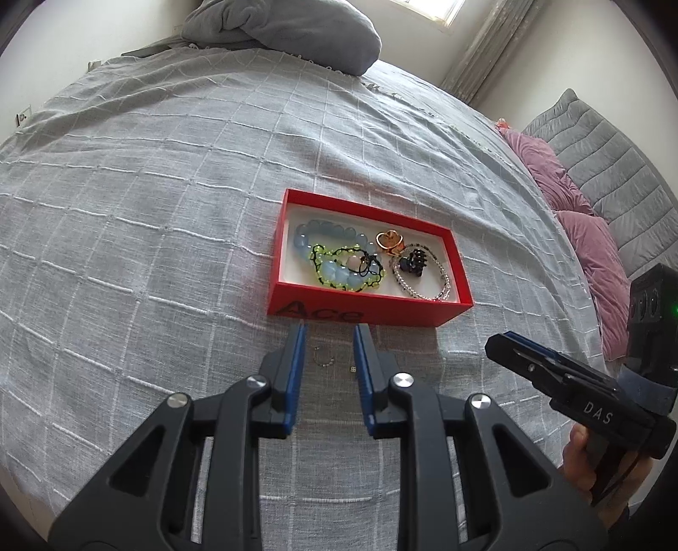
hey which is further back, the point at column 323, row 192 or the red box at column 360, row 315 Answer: The point at column 323, row 192.
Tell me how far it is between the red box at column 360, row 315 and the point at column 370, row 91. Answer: About 67.8 cm.
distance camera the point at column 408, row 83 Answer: About 88.9 cm.
